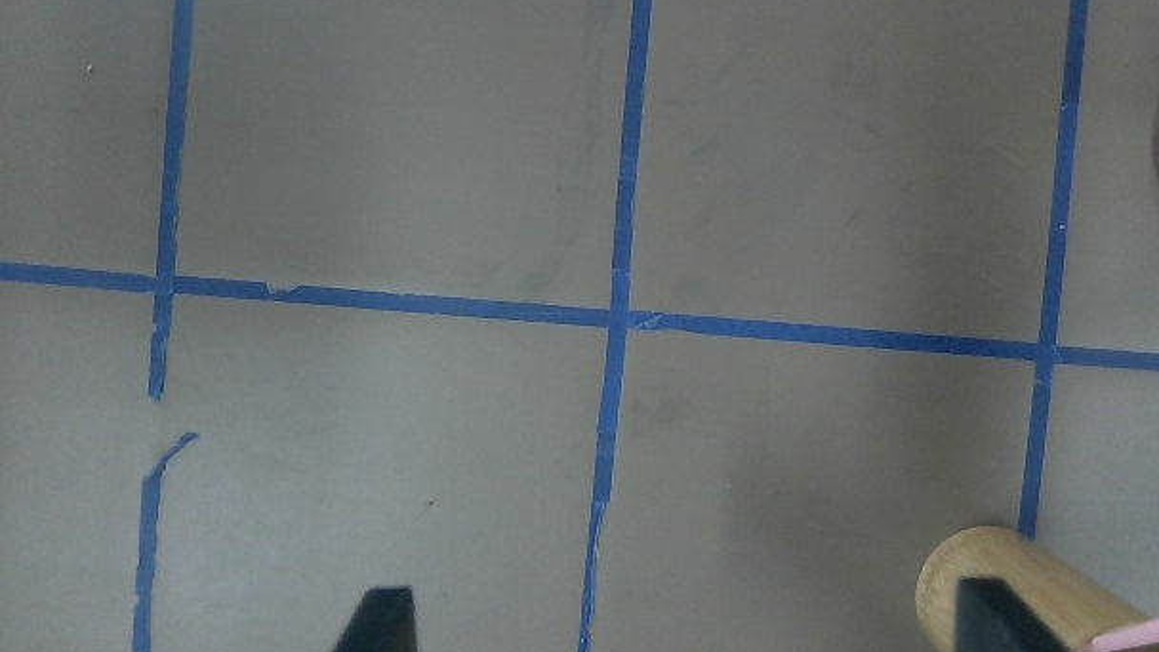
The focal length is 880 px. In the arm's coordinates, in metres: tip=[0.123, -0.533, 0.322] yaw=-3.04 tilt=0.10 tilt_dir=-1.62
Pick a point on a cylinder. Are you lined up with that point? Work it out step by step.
Cylinder: pixel (1070, 603)
Going straight down, the gripper lands at: (630, 391)
Error right in the picture ≈ 0.191 m
Error up in the picture ≈ -0.086 m
Picture right, in the arm's axes = (cos(yaw), sin(yaw)) = (cos(-3.04), sin(-3.04)) = (-0.995, -0.101)
Picture up, in the arm's axes = (-sin(yaw), cos(yaw)) = (0.101, -0.995)
Move = error right × picture right + error up × picture up = 0.191 × (-0.995, -0.101) + (-0.086) × (0.101, -0.995) = (-0.199, 0.066) m
Goal = tip + move = (0.123, -0.533) + (-0.199, 0.066) = (-0.076, -0.467) m
Length of the move = √((-0.199)² + 0.066²) = 0.210 m
Lined up (within 0.02 m)? 0.210 ≥ 0.02, so no
